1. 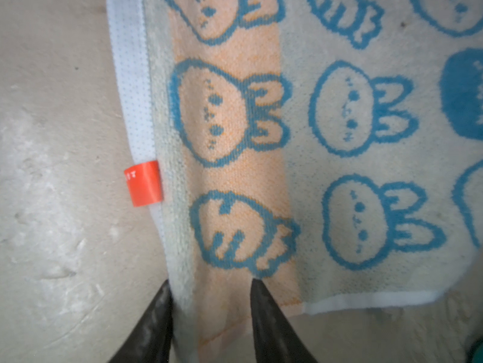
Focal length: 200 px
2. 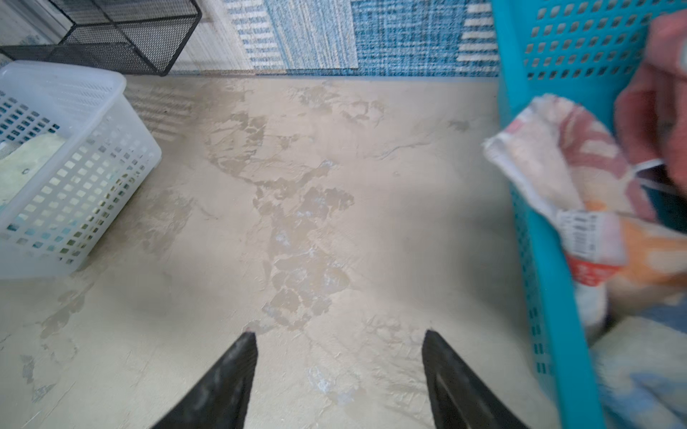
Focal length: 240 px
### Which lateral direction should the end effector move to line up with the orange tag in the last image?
right

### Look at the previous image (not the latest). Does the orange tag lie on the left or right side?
left

